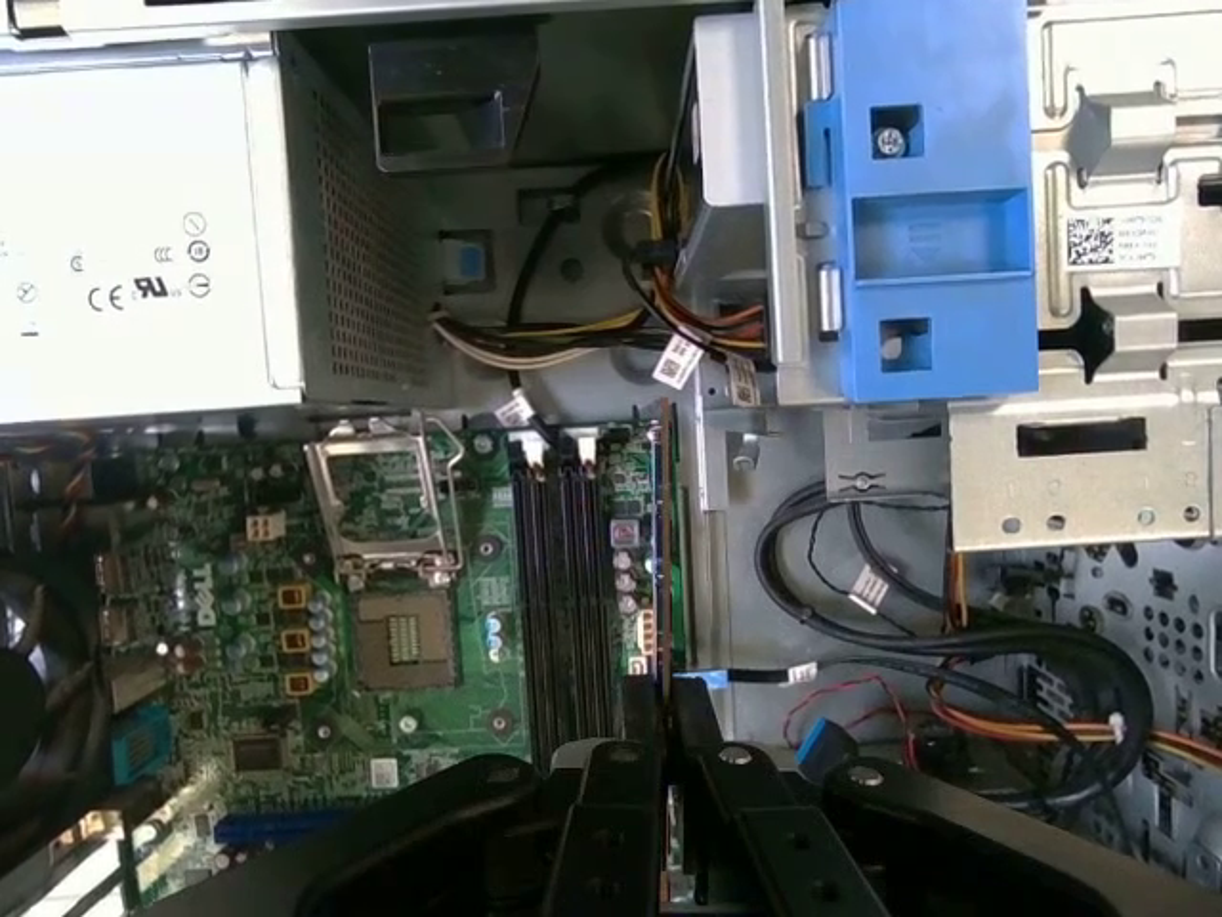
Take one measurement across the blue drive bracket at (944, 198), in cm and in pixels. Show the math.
True size ≈ 4.0 cm
Edges: (832, 202), (1032, 195)
Size in pixels = √((1032 − 832)² + (202 − 195)²) = 200 px
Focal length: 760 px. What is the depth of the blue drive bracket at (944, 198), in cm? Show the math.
Distance from the camera = focal length × true size ÷ size in pixels = 760 × 4.0 ÷ 200 = 15.2 cm
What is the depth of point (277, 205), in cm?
16.6
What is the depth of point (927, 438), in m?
0.27
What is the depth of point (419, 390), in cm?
26.9
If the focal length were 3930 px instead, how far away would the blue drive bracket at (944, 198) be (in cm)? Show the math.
Distance from the camera = focal length × true size ÷ size in pixels = 3930 × 4.0 ÷ 200 = 78.6 cm
